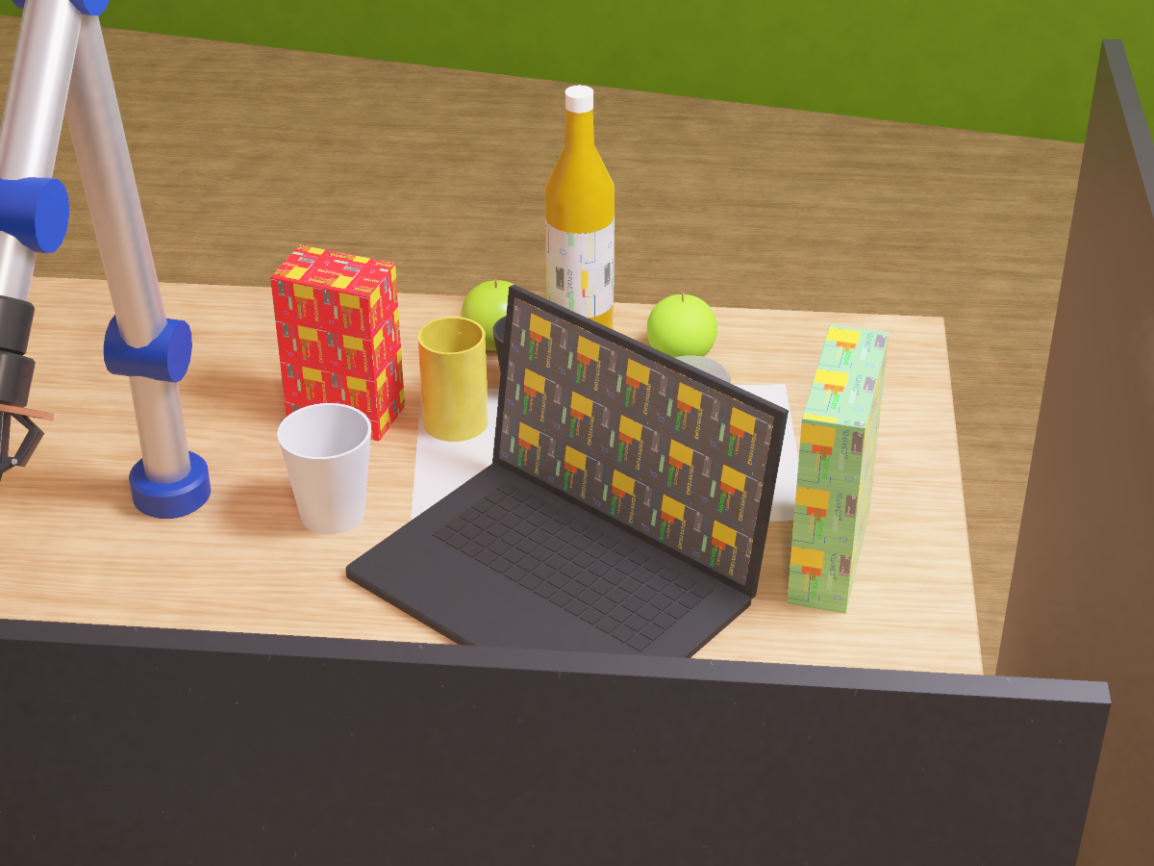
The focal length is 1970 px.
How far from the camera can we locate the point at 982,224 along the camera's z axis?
410.8 centimetres

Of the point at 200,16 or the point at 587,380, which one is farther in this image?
the point at 200,16

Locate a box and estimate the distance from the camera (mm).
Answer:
(837, 467), 1776 mm

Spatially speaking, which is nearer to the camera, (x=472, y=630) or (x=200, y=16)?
(x=472, y=630)

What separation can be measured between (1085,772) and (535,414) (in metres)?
0.804

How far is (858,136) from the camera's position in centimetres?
441.8

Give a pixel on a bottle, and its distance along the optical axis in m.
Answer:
(580,218), 2.135 m

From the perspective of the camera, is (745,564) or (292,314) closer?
(745,564)

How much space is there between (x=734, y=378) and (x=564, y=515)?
1.038 ft

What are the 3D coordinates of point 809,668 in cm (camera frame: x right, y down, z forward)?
(15.4, 15.6, 130.8)

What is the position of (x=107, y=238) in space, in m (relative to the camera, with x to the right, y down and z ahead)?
(-0.427, -0.177, 1.793)

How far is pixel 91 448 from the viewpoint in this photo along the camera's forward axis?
82.19 inches

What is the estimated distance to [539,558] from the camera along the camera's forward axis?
1.921 metres

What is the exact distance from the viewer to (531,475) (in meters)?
2.016

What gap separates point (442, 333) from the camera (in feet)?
6.858

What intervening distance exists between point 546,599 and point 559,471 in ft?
0.542

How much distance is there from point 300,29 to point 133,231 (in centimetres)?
306.1

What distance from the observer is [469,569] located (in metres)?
1.910

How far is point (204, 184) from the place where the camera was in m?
4.256
